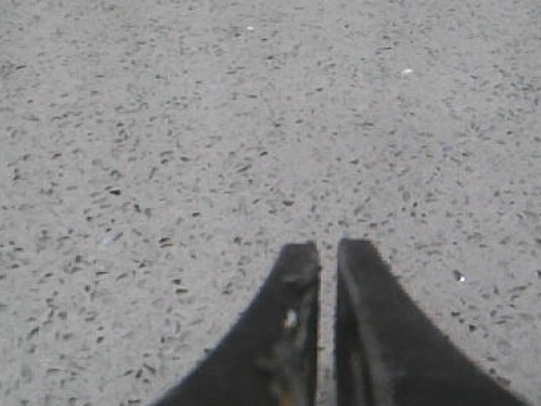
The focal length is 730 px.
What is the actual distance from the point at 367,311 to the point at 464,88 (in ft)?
0.572

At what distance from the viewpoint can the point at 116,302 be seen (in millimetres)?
175

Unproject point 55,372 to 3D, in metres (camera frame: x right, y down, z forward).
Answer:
(-0.044, 0.034, 0.162)

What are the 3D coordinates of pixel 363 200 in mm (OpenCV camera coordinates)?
(26, -1, 202)

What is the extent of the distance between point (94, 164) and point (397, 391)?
0.516 feet

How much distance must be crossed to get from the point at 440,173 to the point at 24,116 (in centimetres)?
12.7

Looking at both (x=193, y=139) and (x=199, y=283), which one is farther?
(x=193, y=139)

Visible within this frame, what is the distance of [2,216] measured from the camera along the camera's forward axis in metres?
0.197

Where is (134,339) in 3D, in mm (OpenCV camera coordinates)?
(-29, 29, 167)

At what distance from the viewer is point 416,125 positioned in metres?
0.229

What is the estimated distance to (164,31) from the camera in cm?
27.3

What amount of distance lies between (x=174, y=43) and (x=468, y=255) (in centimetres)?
13.7

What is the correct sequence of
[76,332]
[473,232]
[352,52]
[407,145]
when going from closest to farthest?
[76,332], [473,232], [407,145], [352,52]

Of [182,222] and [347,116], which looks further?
[347,116]

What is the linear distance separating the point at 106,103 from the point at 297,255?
14.3 centimetres

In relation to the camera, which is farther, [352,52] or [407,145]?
[352,52]

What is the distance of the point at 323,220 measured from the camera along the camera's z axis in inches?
7.72

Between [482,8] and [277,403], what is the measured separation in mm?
260

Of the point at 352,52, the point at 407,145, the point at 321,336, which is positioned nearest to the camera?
the point at 321,336

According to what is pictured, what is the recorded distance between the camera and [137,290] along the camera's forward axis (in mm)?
178

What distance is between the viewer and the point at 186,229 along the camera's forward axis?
0.634 feet

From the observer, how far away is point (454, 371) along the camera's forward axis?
76 mm

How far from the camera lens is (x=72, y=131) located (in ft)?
0.737
